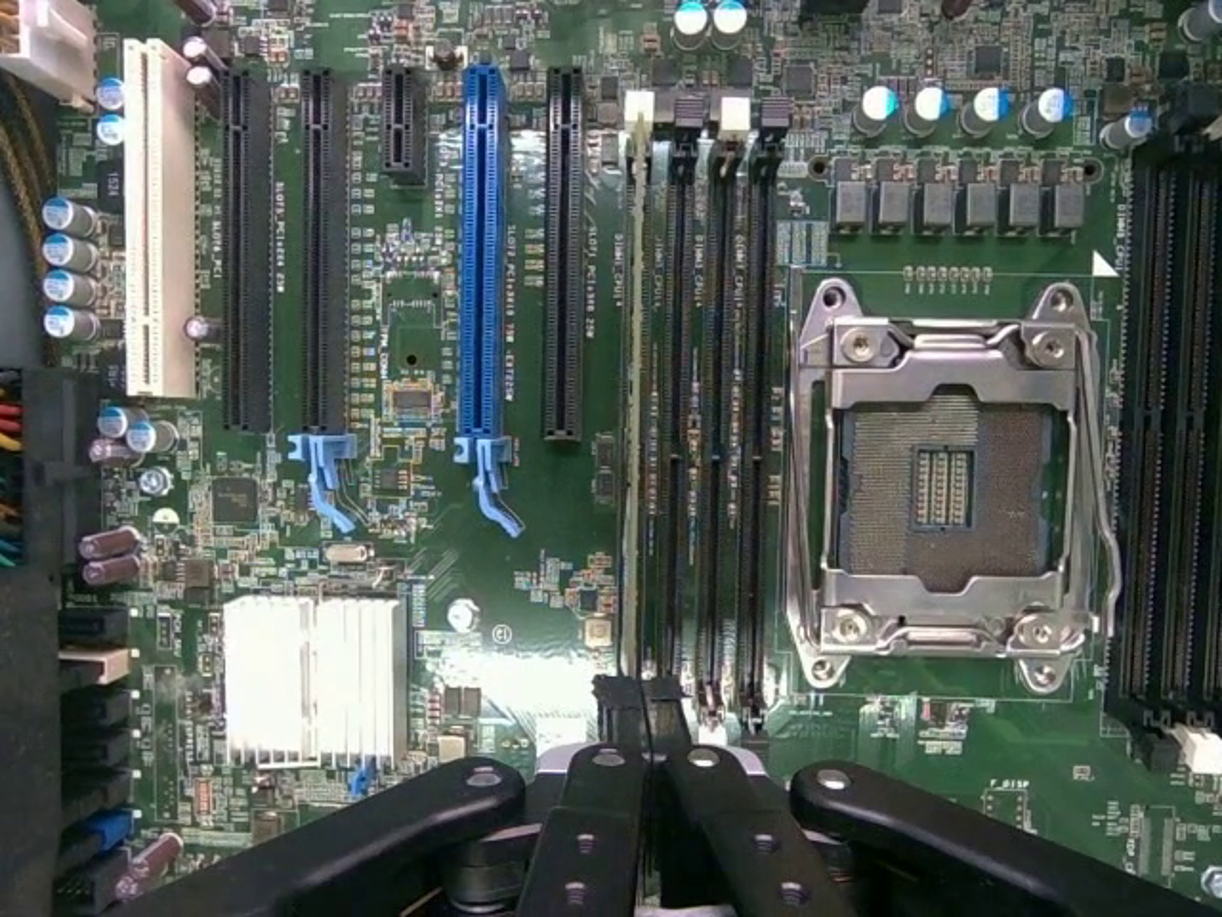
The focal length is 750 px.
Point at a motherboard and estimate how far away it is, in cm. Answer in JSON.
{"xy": [749, 352], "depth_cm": 18.9}
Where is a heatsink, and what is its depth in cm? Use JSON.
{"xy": [316, 669], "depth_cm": 18.8}
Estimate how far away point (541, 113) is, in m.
0.190
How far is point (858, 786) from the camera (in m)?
0.098
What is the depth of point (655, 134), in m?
0.187
